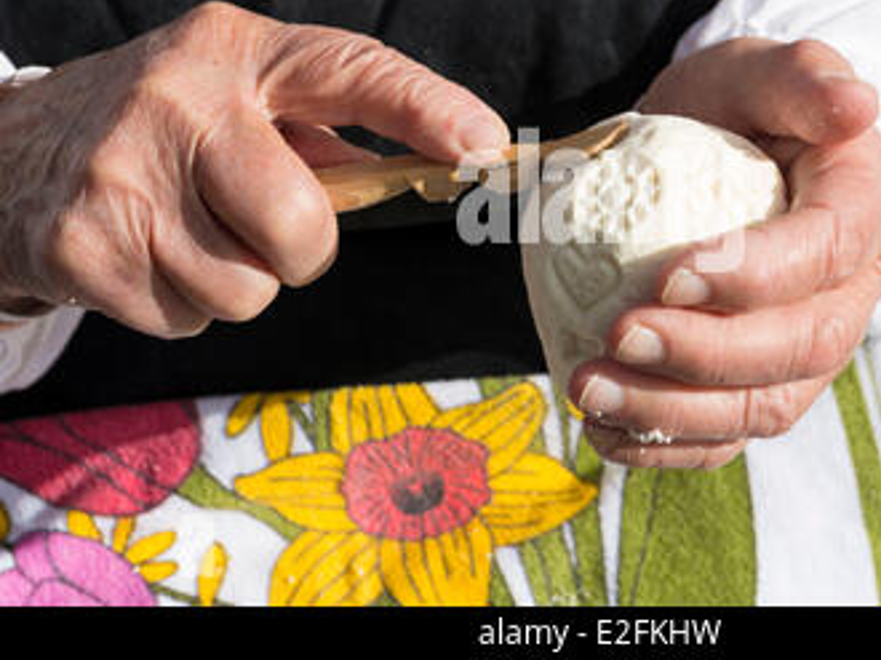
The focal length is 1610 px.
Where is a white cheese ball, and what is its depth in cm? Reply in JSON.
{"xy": [634, 225], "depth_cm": 39.7}
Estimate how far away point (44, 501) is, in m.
0.467
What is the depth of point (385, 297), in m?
0.505
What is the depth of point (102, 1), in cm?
45.6
